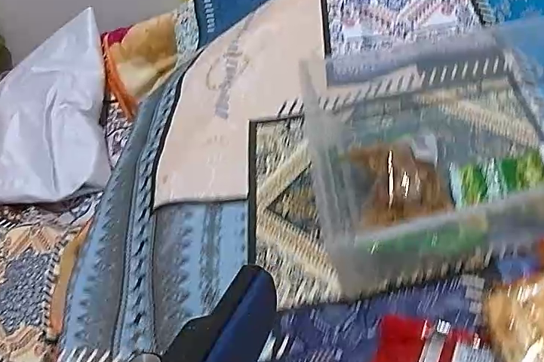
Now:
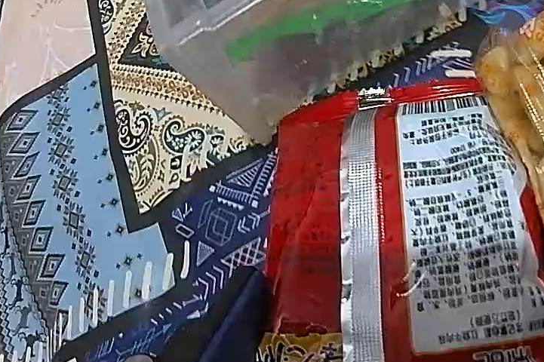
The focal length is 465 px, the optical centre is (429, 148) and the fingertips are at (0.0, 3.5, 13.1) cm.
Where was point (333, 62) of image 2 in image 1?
[404, 267]
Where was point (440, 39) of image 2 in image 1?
[470, 271]
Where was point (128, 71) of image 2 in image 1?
[271, 220]
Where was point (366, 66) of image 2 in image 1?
[423, 274]
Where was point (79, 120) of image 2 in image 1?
[228, 236]
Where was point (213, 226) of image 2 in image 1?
[306, 335]
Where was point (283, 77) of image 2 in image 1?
[374, 270]
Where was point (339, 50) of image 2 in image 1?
[409, 263]
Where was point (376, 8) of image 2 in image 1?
[439, 247]
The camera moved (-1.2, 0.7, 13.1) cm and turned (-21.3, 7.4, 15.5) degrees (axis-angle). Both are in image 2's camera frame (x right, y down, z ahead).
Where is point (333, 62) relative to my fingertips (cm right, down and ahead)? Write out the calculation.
In image 1: (404, 267)
Lens distortion: too large to triangulate
Estimated depth: about 16.8 cm
Right of the camera = (x - centre x) * depth / focal length = (333 - 429) * 16.8 / 465 = -3.5 cm
Down from the camera = (y - centre y) * depth / focal length = (62 - 148) * 16.8 / 465 = -3.1 cm
Offset = (right, down, depth) - fingertips = (-3.5, -3.1, 16.8) - (0.0, 3.5, 13.1) = (-3.5, -6.6, 3.7) cm
Is that point where the fingertips would close? no
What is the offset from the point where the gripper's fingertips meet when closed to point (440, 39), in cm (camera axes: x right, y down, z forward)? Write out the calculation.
In image 1: (470, 271)
Lens distortion: too large to triangulate
Estimated depth: about 18.4 cm
Right of the camera = (x - centre x) * depth / focal length = (440 - 429) * 18.4 / 465 = 0.4 cm
Down from the camera = (y - centre y) * depth / focal length = (39 - 148) * 18.4 / 465 = -4.3 cm
Offset = (right, down, depth) - fingertips = (0.4, -4.3, 18.4) - (0.0, 3.5, 13.1) = (0.4, -7.8, 5.3) cm
Is that point where the fingertips would close? no
